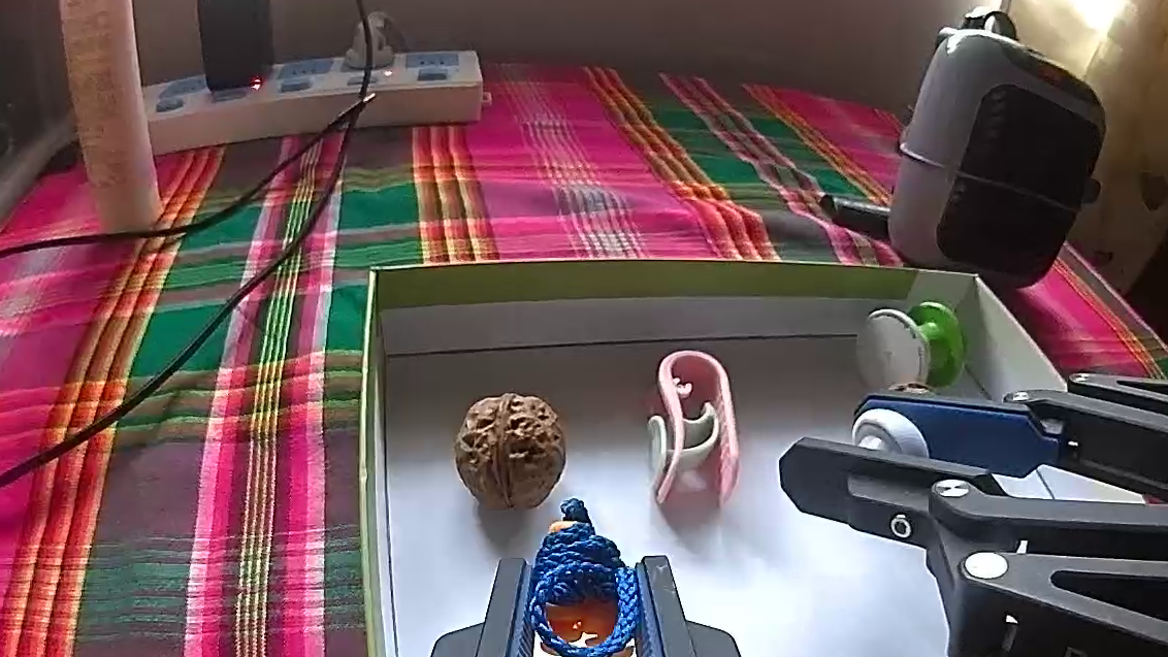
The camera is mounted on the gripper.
Which is horizontally closer to the left edge of the image, the walnut or the pink clip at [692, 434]? -> The walnut
If the gripper were lined up over the walnut but meant to reach the pink clip, which way should it shift in the image, left or right? -> Right
